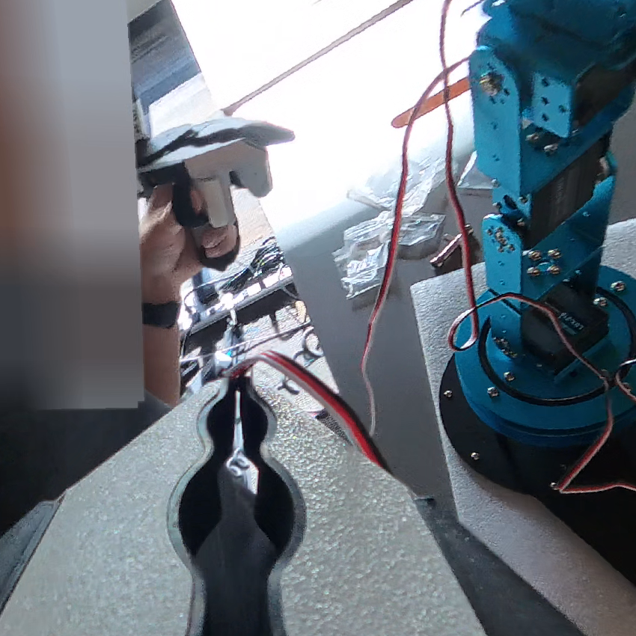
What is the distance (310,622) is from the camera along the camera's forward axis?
0.070 metres

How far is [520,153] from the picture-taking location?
25.5cm

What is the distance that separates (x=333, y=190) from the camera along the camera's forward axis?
66.7cm

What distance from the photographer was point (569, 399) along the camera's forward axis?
14.97 inches

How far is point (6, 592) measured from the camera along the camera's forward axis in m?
0.070

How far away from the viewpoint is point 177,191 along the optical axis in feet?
1.632

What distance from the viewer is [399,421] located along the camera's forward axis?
1.612 ft
